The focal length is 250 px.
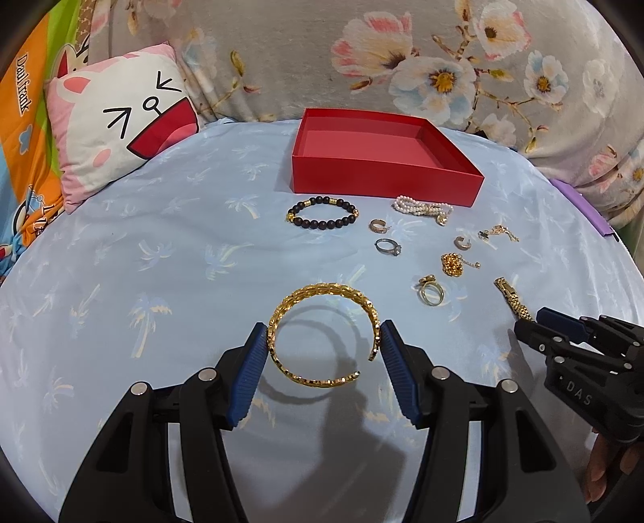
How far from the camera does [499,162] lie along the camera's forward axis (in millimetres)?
404

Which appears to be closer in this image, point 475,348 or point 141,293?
point 475,348

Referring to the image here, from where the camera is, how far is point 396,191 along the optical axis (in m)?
0.278

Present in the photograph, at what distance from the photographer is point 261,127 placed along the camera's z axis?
45.1 cm

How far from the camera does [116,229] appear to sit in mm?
226

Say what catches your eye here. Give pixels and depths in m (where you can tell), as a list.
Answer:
- light-blue palm-print sheet [161, 250]: 0.204 m
- open gold cuff bangle [324, 334]
- pink cartoon-face pillow [117, 129]

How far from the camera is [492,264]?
0.681 ft

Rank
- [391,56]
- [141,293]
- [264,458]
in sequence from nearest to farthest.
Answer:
[264,458], [141,293], [391,56]

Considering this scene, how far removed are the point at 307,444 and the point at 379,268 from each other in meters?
0.142

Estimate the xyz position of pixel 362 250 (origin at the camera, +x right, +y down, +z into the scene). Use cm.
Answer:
(3.5, -0.9, 21.4)

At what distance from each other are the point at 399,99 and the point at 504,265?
477 millimetres

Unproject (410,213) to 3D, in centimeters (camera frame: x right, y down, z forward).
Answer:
(9.9, -5.3, 26.2)

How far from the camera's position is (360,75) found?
440 millimetres

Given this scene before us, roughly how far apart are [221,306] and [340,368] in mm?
93

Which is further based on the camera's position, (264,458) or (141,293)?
(141,293)

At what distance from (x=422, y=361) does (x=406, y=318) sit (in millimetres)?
85

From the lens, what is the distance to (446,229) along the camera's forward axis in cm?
24.6

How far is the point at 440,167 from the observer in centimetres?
35.5
